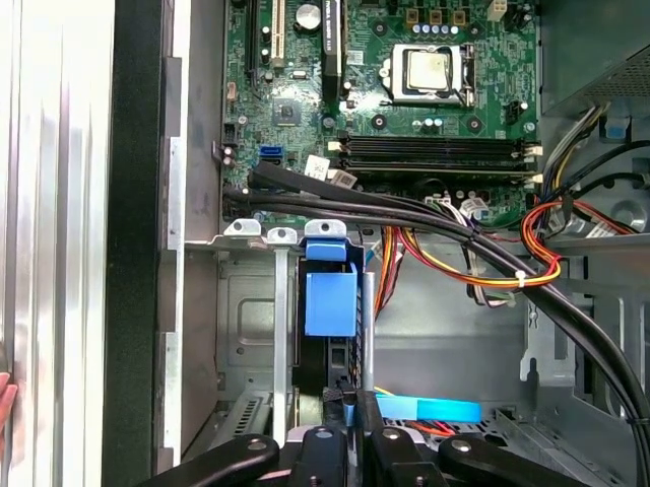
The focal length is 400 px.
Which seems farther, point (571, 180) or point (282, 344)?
point (571, 180)

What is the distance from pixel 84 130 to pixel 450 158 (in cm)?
29.4

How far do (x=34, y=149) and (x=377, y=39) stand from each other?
292 mm

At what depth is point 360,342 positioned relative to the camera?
6.96 inches

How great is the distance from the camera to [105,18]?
32.9 cm

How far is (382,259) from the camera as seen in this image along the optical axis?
25.6 cm

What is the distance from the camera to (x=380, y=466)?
0.313ft

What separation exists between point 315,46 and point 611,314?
278 millimetres

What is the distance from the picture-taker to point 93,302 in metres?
0.322

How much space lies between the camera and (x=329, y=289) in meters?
0.167

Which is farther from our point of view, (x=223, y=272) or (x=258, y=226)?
(x=223, y=272)

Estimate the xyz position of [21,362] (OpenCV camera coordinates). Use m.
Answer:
(-0.243, 0.091, 0.317)

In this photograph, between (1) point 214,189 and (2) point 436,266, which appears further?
(1) point 214,189

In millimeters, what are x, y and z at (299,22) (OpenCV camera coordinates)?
(-20, -175, 308)

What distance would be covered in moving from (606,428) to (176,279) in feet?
0.853

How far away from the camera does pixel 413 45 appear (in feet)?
1.019

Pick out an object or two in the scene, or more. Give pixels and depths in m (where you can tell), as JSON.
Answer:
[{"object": "drive cage", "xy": [279, 305], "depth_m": 0.170}, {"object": "nearby cables", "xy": [489, 280]}]

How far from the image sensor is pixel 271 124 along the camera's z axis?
311 mm
